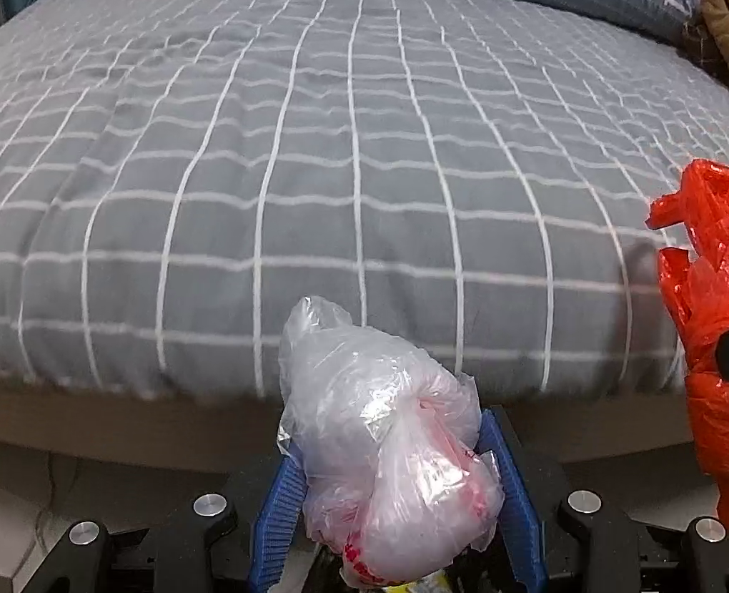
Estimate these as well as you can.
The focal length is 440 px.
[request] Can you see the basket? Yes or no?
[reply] no
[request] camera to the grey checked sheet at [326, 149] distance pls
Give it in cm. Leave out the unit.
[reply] 25.1
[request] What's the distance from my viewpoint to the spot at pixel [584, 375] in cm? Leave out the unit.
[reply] 21.3
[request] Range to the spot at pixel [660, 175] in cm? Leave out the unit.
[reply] 28.7
